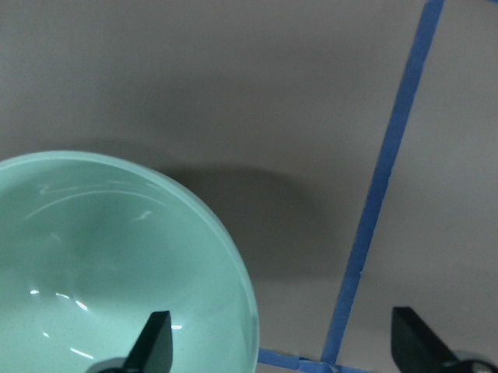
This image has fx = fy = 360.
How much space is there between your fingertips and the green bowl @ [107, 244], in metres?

0.109 metres

